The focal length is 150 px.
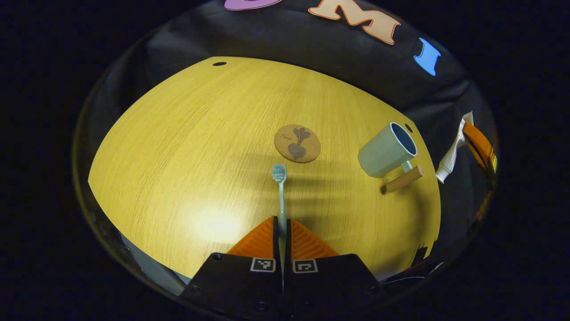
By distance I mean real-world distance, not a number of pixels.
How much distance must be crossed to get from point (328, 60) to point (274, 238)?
2.071 ft

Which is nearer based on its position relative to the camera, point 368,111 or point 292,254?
point 292,254

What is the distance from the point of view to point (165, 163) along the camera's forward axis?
0.525 feet

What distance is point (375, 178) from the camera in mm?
223

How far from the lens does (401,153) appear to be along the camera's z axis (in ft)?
0.501

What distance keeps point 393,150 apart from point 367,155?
0.052 metres

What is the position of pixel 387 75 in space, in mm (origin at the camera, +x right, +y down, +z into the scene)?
(439, -429, 368)

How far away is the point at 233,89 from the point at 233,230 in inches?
12.11

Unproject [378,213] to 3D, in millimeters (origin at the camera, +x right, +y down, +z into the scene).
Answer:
(160, 95, 190)

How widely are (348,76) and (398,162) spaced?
1.668ft

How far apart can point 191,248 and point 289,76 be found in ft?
1.610

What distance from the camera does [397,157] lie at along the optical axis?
0.163m

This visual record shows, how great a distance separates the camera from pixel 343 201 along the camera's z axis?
7.41 inches

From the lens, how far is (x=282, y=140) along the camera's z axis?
214mm

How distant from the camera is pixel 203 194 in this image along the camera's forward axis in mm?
155

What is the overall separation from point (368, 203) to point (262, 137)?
20.9 centimetres

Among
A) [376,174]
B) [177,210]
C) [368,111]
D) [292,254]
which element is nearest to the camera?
[292,254]

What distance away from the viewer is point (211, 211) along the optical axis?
14.7cm

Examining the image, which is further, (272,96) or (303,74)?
(303,74)

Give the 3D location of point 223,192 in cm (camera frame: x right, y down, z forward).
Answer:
(-7.6, 4.0, 16.2)

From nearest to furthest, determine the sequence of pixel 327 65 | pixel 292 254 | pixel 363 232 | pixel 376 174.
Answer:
pixel 292 254
pixel 363 232
pixel 376 174
pixel 327 65

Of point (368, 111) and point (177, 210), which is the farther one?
point (368, 111)

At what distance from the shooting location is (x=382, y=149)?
0.587ft
